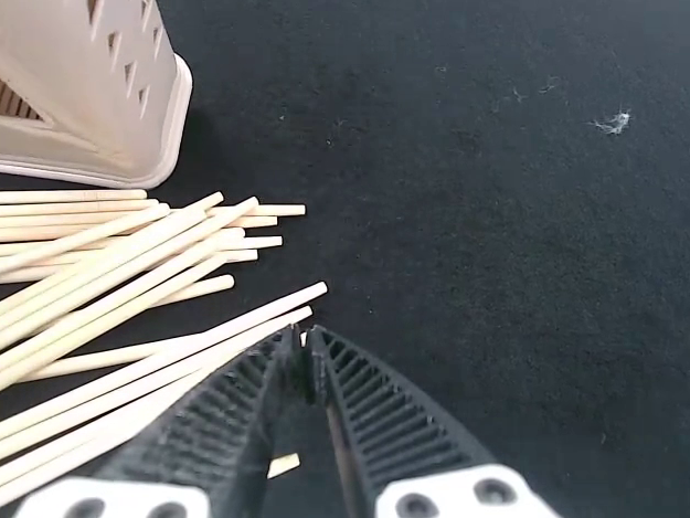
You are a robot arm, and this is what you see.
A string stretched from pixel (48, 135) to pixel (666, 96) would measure 0.32 m.
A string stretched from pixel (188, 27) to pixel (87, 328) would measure 0.19 m.
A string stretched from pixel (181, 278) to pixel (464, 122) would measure 0.17 m.
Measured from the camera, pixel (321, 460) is 0.18 m away.
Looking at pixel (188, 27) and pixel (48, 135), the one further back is pixel (188, 27).
